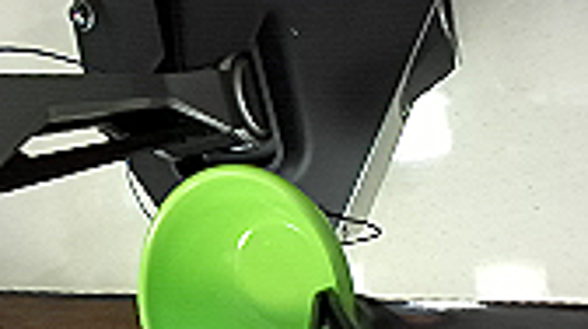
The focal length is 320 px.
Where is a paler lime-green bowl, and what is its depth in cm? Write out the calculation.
Position in the image: (239, 253)
Endpoints: (145, 246), (341, 246)
Size in pixels = 341 − 145 = 196 px
Real size ≈ 10.6 cm
Distance from the camera = focal length × real size ÷ size in pixels = 320 × 10.6 ÷ 196 = 17.3 cm
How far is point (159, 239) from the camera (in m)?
0.175
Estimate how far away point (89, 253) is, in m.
1.398
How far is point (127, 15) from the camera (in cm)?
56.7
